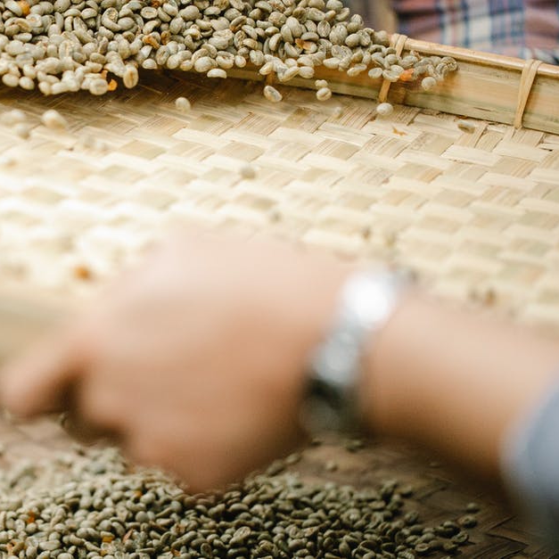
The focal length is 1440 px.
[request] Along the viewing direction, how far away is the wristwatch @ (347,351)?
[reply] Looks like 49.1 cm.
